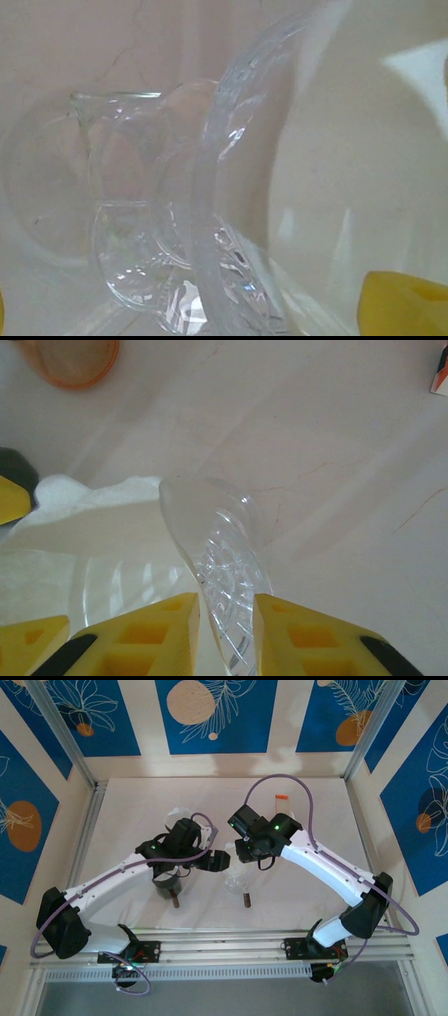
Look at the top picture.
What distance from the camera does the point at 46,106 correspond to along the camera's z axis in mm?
256

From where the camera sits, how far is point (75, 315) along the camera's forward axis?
26.2 cm

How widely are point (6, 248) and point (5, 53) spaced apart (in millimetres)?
106

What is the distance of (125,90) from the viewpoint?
287 mm

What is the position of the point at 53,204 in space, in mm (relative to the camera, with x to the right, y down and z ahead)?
(-96, 21, 257)

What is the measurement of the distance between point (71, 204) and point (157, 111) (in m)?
0.08

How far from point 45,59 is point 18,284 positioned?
126 millimetres

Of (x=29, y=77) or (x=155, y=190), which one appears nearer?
(x=29, y=77)

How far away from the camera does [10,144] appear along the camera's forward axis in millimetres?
243

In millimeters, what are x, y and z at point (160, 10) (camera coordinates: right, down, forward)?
(-43, -108, 305)

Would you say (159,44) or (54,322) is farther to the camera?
(159,44)

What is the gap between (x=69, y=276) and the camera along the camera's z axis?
0.855ft

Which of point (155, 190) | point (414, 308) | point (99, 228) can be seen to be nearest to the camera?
point (414, 308)

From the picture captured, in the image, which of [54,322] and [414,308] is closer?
[414,308]

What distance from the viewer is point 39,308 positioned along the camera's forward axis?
250 mm

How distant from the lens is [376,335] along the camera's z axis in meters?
0.10

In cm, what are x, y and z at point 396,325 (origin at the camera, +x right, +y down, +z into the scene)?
(3.0, 2.7, 8.6)

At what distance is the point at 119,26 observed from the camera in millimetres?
286

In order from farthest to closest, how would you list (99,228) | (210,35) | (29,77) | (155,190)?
1. (210,35)
2. (155,190)
3. (99,228)
4. (29,77)

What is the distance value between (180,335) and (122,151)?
122 millimetres

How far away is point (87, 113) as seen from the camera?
270mm

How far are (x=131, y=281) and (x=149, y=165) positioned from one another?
0.232ft

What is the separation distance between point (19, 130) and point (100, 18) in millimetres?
88
